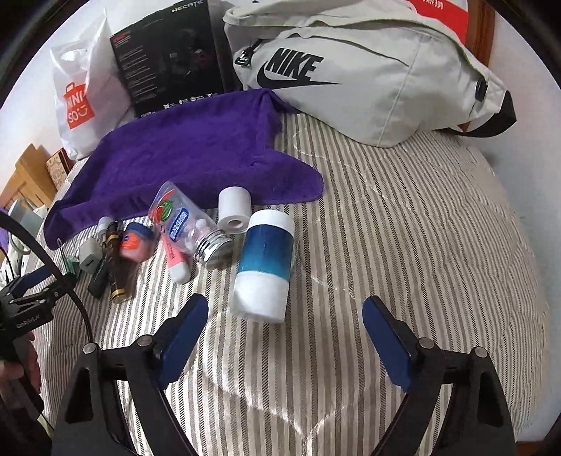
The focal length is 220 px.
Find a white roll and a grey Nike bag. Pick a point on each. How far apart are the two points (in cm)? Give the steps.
White roll: pixel (234, 209), depth ≈ 16.7 cm
Grey Nike bag: pixel (368, 66), depth ≈ 15.9 cm
Difference across the image ≈ 20.0 cm
Depth difference = 16.7 - 15.9 = 0.8 cm
Distance = √(difference across the image² + depth difference²) = √(20.0² + 0.8²) = 20.0 cm
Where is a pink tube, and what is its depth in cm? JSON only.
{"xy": [175, 259], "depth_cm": 16.3}
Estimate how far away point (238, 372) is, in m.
0.126
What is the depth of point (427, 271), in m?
0.155
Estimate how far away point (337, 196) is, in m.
0.199
